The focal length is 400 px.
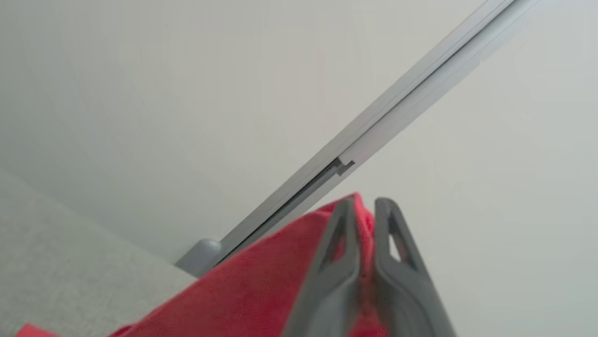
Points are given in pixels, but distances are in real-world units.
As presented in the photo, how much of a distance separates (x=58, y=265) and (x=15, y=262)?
2.7 centimetres

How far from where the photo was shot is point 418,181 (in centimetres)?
67.1

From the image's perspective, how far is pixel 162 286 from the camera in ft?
1.21

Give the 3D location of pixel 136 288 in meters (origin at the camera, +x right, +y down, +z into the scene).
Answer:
(-0.130, 0.098, 0.345)

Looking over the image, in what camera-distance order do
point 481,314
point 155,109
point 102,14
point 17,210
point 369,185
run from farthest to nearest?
1. point 481,314
2. point 369,185
3. point 155,109
4. point 102,14
5. point 17,210

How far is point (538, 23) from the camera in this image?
56.3 cm

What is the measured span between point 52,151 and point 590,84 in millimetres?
844

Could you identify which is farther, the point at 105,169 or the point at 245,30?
the point at 105,169

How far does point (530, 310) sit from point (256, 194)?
68.1cm

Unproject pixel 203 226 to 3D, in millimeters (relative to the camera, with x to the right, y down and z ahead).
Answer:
(-154, 97, 686)

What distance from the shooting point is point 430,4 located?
0.55 metres

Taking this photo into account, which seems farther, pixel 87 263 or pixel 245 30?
pixel 245 30

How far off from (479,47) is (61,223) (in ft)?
1.85

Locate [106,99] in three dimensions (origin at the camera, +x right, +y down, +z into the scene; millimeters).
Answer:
(-255, -92, 589)

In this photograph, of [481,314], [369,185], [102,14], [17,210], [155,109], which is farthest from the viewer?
[481,314]

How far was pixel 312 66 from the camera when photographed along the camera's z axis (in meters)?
0.58

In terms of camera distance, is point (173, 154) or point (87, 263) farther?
point (173, 154)

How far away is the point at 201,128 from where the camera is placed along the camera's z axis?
2.010 ft

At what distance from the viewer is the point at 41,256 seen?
30.6 centimetres

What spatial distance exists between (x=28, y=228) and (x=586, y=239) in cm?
91.0

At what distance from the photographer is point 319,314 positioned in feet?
0.23

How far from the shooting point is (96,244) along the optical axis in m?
0.35

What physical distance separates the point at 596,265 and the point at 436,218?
43.2 cm
